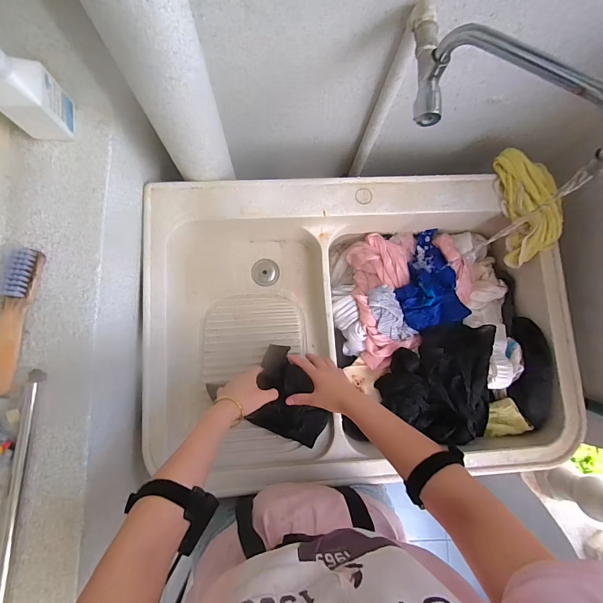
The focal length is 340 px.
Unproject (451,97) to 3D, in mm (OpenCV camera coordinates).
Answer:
(281, -381, 627)

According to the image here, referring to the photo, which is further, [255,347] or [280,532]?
[255,347]

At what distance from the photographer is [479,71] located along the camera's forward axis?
0.566 metres

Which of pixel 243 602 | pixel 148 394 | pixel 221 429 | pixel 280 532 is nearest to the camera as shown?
pixel 243 602

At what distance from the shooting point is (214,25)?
488 mm

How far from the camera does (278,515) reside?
0.441m

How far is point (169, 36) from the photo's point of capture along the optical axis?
377mm

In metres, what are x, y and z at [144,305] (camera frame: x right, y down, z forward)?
(-0.301, 0.008, 0.642)

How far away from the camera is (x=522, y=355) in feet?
2.261

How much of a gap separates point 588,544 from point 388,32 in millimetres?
1292

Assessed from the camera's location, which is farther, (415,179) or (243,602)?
(415,179)

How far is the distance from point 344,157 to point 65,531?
847 mm

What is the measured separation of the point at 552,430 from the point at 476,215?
1.515 feet

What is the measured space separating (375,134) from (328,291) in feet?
1.113

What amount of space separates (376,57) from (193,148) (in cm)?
33.5

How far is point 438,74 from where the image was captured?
0.412 metres

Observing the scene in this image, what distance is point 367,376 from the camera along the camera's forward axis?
728 millimetres

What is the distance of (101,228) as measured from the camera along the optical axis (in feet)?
1.711

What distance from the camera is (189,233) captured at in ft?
2.411

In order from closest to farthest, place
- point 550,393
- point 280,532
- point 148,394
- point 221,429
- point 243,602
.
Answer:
point 243,602 < point 280,532 < point 221,429 < point 148,394 < point 550,393

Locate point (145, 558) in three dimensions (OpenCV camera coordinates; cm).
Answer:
(-14.8, 24.5, 31.9)

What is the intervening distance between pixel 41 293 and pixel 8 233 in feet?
0.335

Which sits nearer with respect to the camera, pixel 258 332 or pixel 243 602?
pixel 243 602
